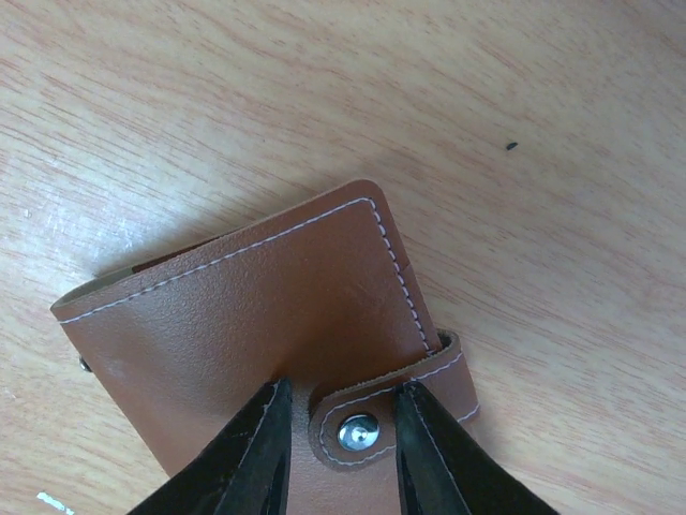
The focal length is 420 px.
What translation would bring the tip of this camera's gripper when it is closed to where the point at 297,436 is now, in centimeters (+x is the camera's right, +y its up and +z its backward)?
(-1.1, -0.9, -0.4)

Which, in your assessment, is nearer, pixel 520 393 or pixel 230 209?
pixel 230 209

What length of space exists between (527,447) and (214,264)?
0.11 metres

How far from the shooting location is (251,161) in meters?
0.10

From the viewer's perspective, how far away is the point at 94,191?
96 mm

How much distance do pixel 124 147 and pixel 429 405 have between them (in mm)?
84

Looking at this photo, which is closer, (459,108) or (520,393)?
(459,108)

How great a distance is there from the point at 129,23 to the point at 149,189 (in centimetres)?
3.4

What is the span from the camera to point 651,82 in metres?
0.09

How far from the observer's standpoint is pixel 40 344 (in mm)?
108

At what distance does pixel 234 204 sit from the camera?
0.10 meters

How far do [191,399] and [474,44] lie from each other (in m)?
0.10

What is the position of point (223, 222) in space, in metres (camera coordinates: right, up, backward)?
(-0.027, 0.007, -0.099)

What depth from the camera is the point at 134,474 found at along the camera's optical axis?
124mm

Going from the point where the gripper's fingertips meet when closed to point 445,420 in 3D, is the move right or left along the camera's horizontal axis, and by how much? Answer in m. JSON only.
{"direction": "right", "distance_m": 0.017}

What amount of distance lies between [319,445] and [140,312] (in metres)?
0.05

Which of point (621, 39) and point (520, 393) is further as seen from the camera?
point (520, 393)

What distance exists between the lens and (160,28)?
3.36 inches

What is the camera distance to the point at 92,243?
0.327 feet

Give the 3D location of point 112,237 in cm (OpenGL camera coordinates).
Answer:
(-5.4, 0.4, -10.0)

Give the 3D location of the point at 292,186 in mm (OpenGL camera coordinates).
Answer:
(-11, 16, -97)

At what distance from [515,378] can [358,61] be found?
0.302 feet

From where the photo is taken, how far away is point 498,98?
92 millimetres

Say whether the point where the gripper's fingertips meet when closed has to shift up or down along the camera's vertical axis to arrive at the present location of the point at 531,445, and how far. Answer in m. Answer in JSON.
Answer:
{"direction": "down", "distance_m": 0.024}

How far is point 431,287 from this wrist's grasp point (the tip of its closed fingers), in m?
0.04
